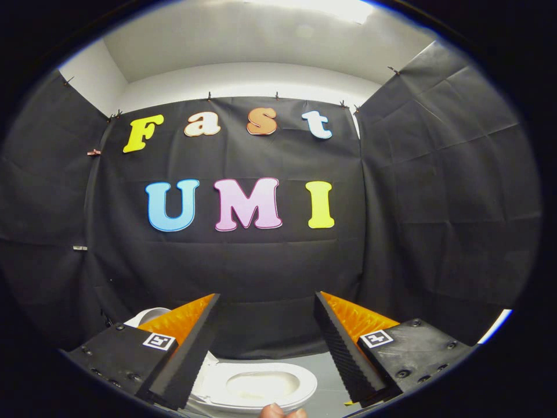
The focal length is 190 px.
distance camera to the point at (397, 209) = 0.911 meters
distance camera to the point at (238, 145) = 1.081 meters
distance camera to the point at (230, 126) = 1.101 meters
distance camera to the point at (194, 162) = 1.010 meters
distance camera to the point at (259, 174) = 1.066 meters
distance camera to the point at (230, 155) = 1.058 meters
